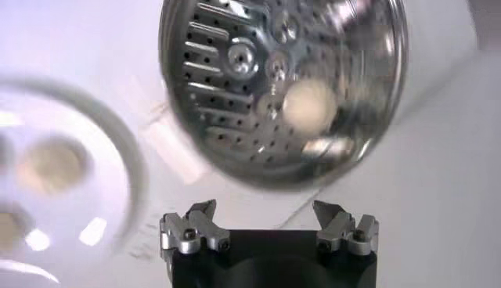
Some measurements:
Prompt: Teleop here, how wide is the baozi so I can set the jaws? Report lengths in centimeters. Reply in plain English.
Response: For the baozi, the width is 7.0cm.

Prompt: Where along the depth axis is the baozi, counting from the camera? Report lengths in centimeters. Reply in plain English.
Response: As far as I can tell, the baozi is 32.3cm from the camera.

